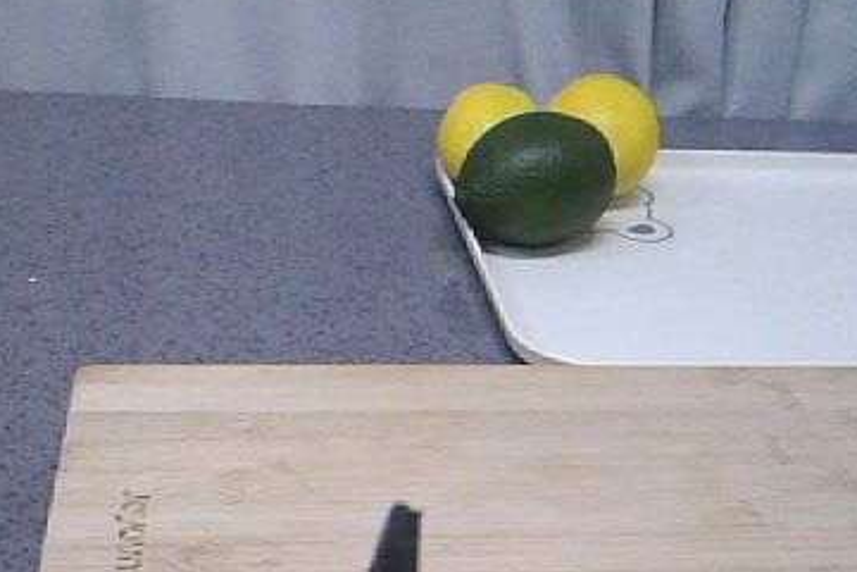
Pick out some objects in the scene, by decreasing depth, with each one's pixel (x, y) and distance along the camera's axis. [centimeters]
yellow lemon: [474, 110]; 64.0 cm
yellow lemon: [629, 120]; 63.6 cm
dark green avocado: [541, 177]; 56.9 cm

